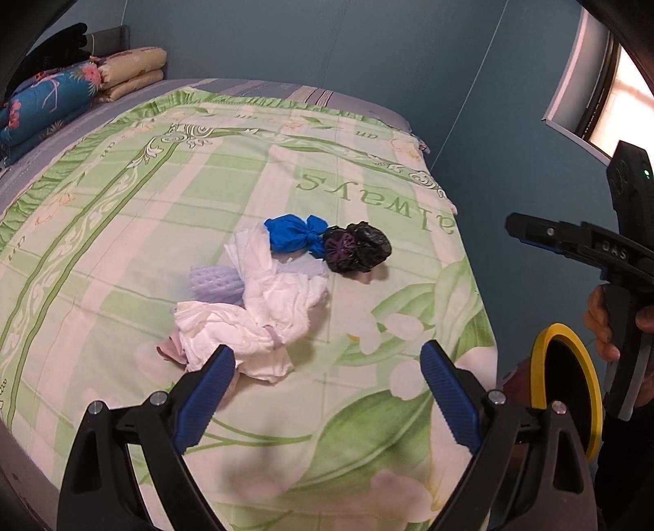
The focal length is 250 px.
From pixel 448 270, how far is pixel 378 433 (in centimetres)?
28.1

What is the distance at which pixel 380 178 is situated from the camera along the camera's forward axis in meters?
0.505

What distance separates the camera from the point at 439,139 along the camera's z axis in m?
1.354

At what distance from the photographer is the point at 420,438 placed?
202 mm

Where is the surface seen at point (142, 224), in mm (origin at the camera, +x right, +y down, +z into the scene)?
(-275, -80, 295)

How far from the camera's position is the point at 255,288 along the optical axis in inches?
8.25

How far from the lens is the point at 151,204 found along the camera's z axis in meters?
0.324

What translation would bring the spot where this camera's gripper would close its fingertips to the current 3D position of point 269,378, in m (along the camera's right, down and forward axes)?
(-0.050, 0.053, 0.073)

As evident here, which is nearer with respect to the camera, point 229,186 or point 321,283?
point 321,283

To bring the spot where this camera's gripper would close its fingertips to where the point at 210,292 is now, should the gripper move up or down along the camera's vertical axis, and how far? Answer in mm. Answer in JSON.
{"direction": "up", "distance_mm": 22}

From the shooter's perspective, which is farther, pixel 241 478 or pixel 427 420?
pixel 427 420

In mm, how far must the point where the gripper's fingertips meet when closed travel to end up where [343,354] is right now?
129

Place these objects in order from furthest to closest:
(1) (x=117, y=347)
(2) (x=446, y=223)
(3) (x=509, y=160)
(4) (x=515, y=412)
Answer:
(3) (x=509, y=160), (2) (x=446, y=223), (1) (x=117, y=347), (4) (x=515, y=412)

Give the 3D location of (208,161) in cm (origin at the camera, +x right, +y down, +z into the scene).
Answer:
(-23.6, -23.0, 42.0)

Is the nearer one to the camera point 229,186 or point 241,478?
point 241,478

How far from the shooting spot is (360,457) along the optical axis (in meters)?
0.182

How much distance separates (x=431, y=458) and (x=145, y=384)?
28.8cm

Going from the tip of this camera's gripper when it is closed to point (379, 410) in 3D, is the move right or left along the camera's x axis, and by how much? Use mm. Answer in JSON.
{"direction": "right", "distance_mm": 51}

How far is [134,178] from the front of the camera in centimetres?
35.4

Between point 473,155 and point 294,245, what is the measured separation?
1.200 metres

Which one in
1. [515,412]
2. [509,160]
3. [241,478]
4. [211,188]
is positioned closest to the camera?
[515,412]

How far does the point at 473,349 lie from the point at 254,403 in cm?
28.2

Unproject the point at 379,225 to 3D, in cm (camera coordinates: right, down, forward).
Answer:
(8.6, -8.7, 40.3)

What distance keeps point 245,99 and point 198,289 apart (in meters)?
0.792

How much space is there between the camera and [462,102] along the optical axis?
111.6 centimetres

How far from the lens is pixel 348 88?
47.92 inches

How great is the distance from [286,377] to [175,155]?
0.494 meters
